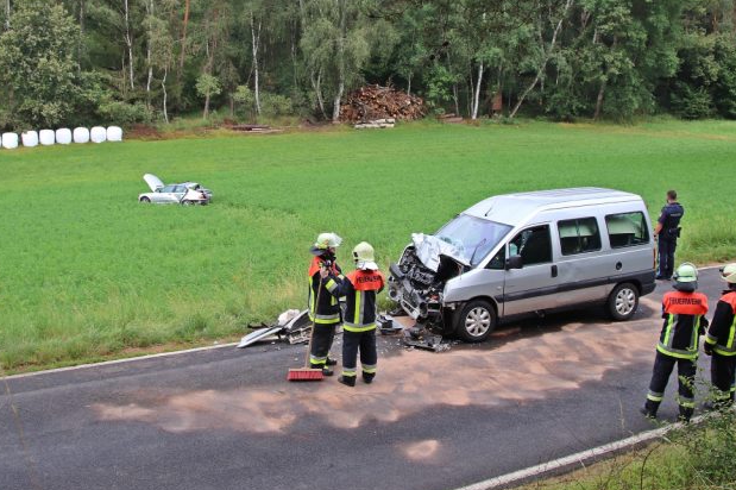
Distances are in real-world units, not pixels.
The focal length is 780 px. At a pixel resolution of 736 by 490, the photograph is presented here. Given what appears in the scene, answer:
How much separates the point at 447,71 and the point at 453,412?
186 ft

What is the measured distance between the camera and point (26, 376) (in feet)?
34.0

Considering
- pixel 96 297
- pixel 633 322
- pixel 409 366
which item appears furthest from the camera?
pixel 96 297

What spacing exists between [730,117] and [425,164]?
144 ft

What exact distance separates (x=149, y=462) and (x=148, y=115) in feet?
171

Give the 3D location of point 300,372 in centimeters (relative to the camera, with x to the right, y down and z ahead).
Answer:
(-88, 163, 1004)

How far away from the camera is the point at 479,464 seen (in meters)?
7.95

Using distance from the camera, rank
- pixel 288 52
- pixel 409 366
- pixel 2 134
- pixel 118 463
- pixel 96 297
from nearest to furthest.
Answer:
pixel 118 463
pixel 409 366
pixel 96 297
pixel 2 134
pixel 288 52

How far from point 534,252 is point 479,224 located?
102 centimetres

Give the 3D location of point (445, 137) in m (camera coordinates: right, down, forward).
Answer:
(5.27, -7.47, 53.96)

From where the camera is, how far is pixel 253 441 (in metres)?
8.26

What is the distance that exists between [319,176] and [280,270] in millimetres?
18257

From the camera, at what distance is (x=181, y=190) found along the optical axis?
94.6 feet

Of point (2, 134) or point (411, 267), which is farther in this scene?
point (2, 134)

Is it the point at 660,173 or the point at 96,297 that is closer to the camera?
the point at 96,297

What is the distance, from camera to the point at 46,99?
51.6 metres

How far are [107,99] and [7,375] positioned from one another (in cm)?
4832

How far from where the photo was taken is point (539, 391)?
10.0 m

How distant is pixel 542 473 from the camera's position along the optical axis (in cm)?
771

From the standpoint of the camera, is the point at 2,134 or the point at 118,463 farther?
the point at 2,134

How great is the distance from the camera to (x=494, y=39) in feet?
29.2

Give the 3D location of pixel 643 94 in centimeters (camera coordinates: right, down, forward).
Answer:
(2314, -1281, 6741)

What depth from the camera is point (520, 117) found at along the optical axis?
68.0 m
